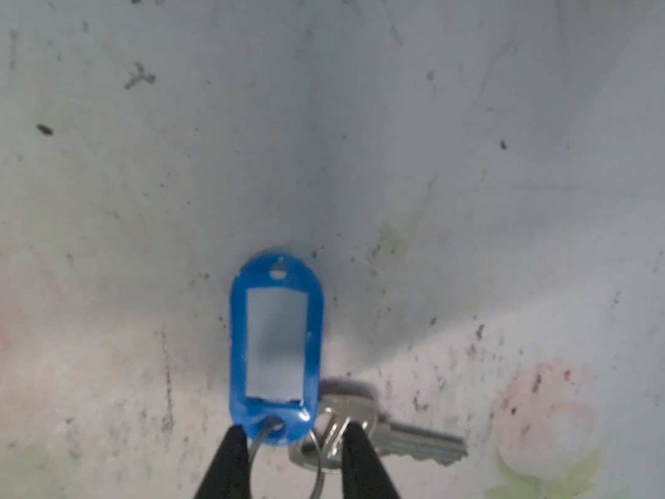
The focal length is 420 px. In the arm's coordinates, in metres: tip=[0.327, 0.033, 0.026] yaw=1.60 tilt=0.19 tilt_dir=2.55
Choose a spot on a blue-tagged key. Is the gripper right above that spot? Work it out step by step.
Blue-tagged key: pixel (277, 302)
Where the gripper would land: (281, 414)
Offset right in the picture ≈ 0.000 m
Offset up in the picture ≈ 0.027 m
Picture right, in the arm's axes = (cos(yaw), sin(yaw)) = (cos(1.60), sin(1.60)) = (-0.029, 1.000)
Picture up, in the arm's axes = (-sin(yaw), cos(yaw)) = (-1.000, -0.029)
Move = offset right × picture right + offset up × picture up = 0.000 × (-0.029, 1.000) + 0.027 × (-1.000, -0.029) = (-0.027, -0.001) m
Target = tip + move = (0.327, 0.033) + (-0.027, -0.001) = (0.300, 0.032) m
Length of the move = √((-0.027)² + (-0.001)²) = 0.027 m
Lined up (within 0.02 m)? 0.027 ≥ 0.02, so no
